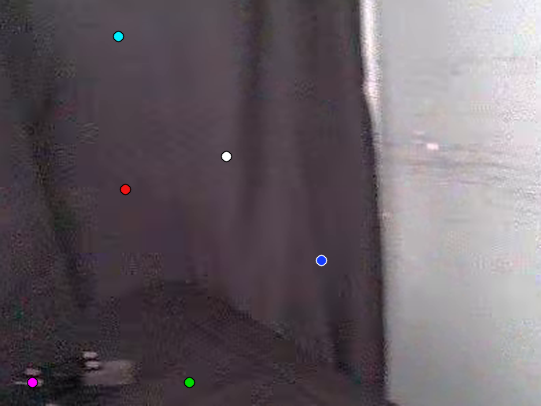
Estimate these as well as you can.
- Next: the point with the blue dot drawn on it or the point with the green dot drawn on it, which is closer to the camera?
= point with the green dot drawn on it
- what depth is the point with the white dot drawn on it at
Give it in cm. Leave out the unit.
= 83.3
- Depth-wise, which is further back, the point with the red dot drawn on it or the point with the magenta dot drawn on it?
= point with the red dot drawn on it
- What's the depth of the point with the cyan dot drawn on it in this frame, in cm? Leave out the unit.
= 74.4
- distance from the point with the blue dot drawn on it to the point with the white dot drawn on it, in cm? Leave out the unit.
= 23.2
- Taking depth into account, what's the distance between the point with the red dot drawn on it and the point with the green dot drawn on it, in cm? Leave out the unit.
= 34.2
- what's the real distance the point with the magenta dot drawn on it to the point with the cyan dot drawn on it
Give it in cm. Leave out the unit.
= 52.4
